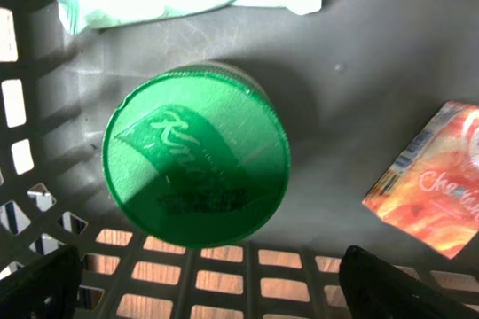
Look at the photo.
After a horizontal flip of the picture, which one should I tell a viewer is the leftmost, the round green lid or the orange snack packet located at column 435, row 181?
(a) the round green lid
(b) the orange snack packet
(b) the orange snack packet

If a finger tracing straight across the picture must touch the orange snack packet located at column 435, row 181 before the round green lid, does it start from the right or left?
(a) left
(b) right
(b) right

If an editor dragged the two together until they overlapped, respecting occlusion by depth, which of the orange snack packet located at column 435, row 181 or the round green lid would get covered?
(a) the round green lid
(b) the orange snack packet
(b) the orange snack packet

